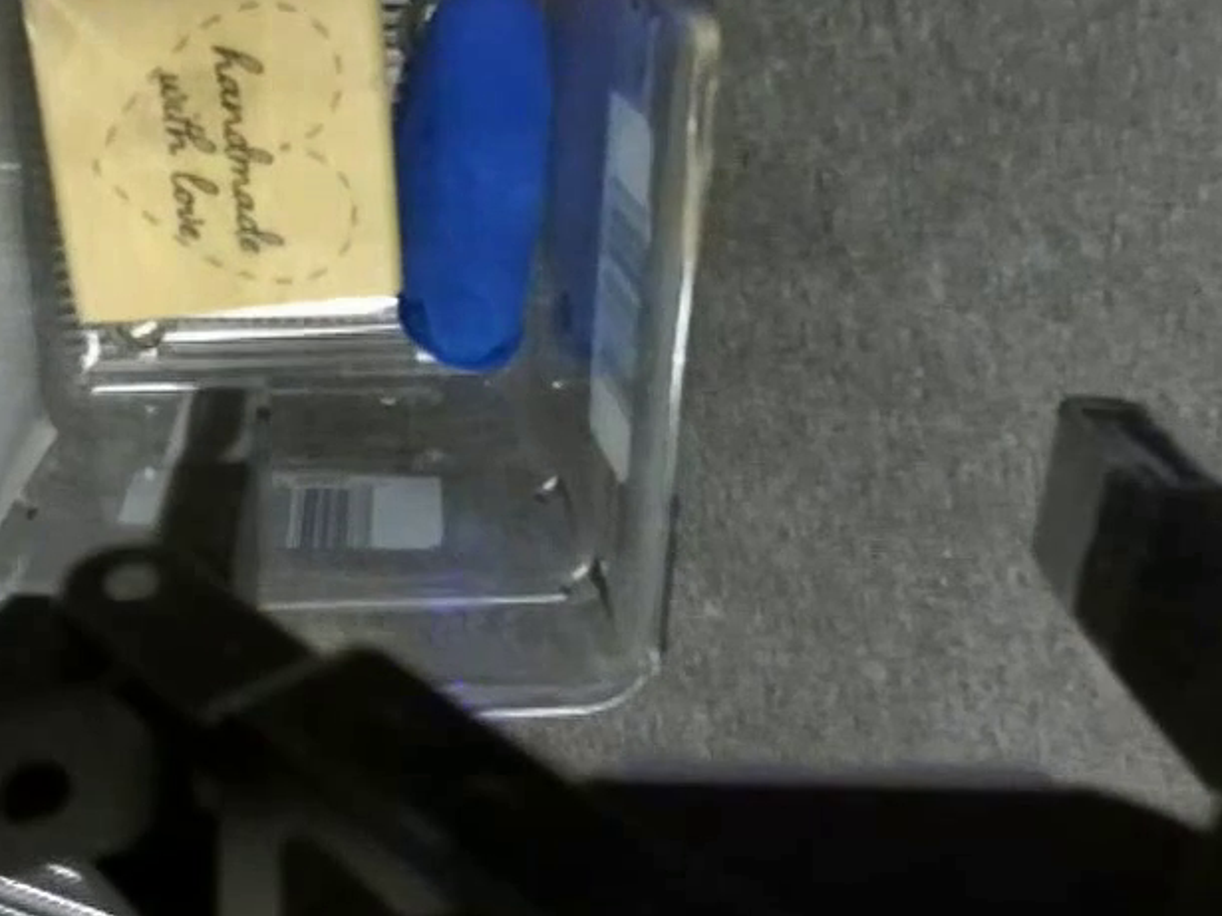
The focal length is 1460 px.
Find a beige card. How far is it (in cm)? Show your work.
Position in the image: (209, 86)
Endpoints: (53, 159), (389, 126)
Size in the image = √((389 − 53)² + (159 − 126)²) = 338 px
True size ≈ 4.9 cm
Depth = focal length × true size / size in the image = 1460 × 4.9 / 338 = 21.2 cm
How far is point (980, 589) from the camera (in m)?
0.312
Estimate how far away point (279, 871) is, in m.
0.095
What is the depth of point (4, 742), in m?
0.110
